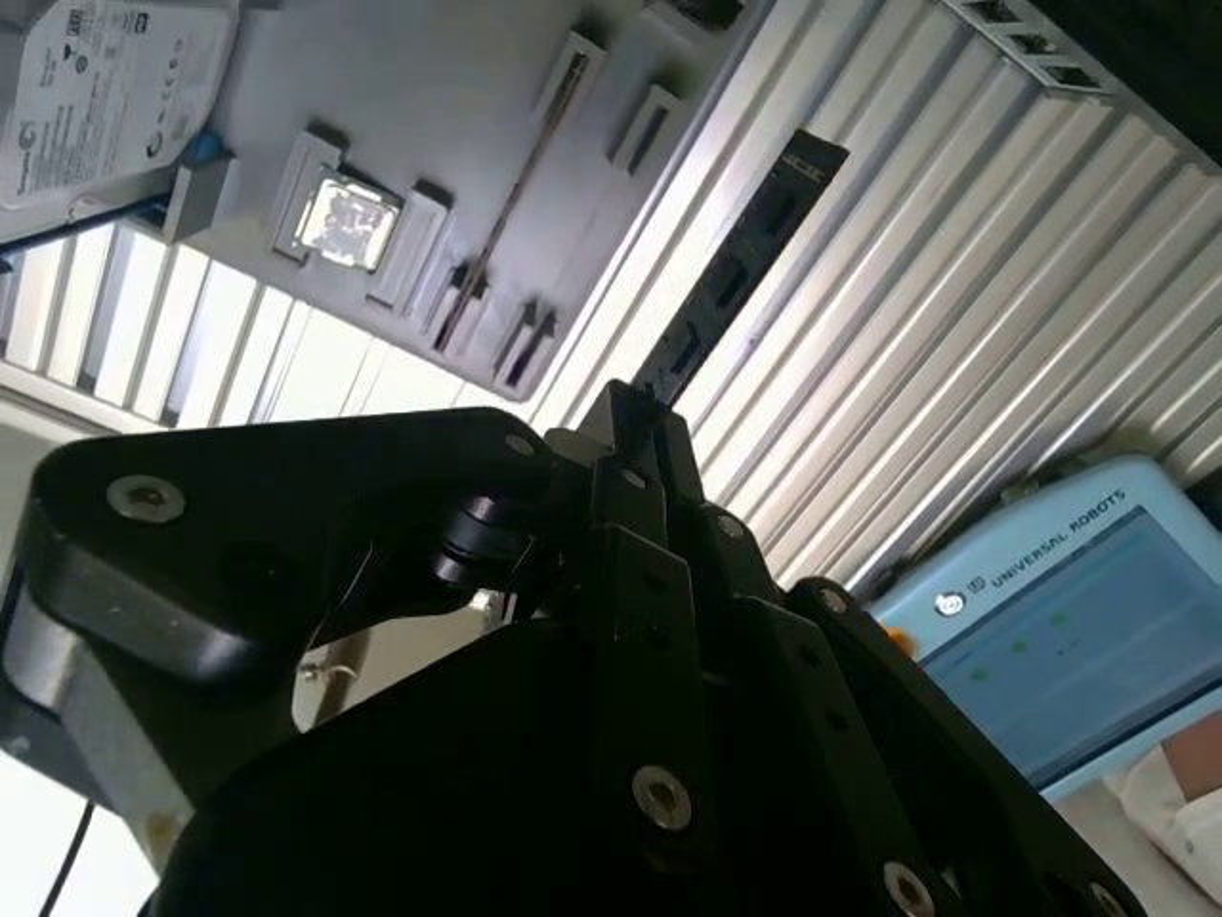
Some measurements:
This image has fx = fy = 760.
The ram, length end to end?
Roughly 5.6cm.
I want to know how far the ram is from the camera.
It's about 13.8cm away.
